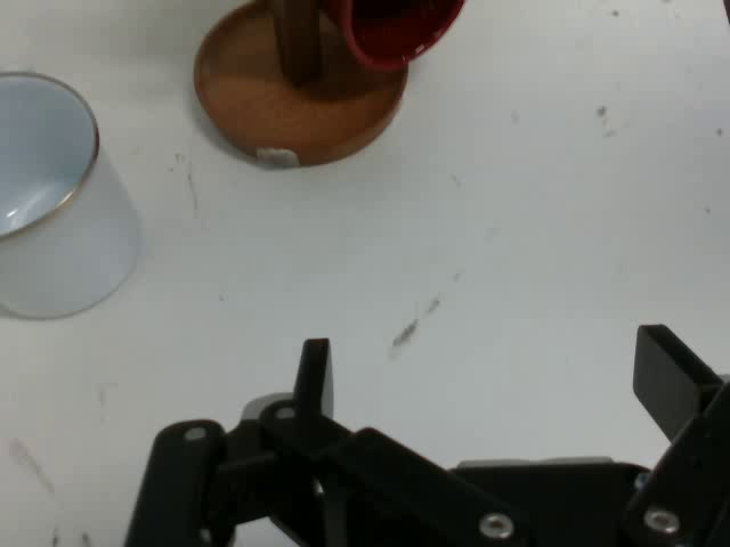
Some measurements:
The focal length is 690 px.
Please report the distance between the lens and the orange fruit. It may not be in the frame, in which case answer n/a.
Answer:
n/a
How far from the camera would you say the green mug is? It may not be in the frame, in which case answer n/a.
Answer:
n/a
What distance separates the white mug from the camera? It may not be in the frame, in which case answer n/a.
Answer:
13.8 inches
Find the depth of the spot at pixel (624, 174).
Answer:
18.7 inches
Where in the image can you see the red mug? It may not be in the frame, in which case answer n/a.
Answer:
(392, 30)
